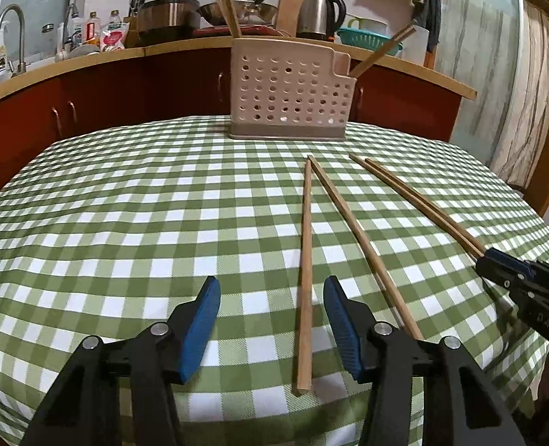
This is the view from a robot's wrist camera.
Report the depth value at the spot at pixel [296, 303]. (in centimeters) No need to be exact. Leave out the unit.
13

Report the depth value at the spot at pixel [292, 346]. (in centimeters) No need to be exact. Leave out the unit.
11

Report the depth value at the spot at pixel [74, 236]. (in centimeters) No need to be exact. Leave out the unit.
15

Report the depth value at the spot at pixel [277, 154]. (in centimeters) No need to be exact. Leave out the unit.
29

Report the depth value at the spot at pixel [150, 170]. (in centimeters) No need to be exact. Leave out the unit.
24

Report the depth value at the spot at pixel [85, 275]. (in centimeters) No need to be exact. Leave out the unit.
13

